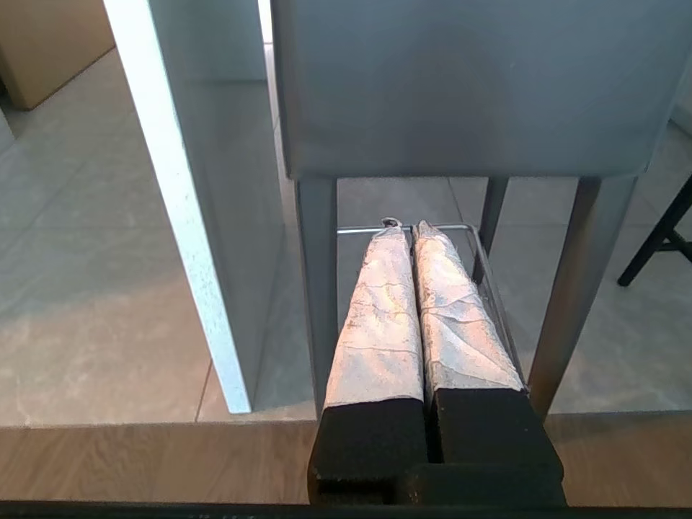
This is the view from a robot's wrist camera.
1. How far away does the spot at pixel (x=119, y=496) sit from the point where this was shot?
It's 760 millimetres away.
2. depth from camera for the spot at pixel (x=468, y=36)
The depth is 386 millimetres.
3. I want to know how far the spot at pixel (x=143, y=490) is from the camera.
Its depth is about 754 millimetres.
4. how far is the spot at pixel (x=119, y=496) from the spot at pixel (x=143, y=490) in real life
Close to 43 millimetres.
5. I want to know how far the spot at pixel (x=468, y=36) is from the spot at pixel (x=543, y=140).
Around 131 millimetres.
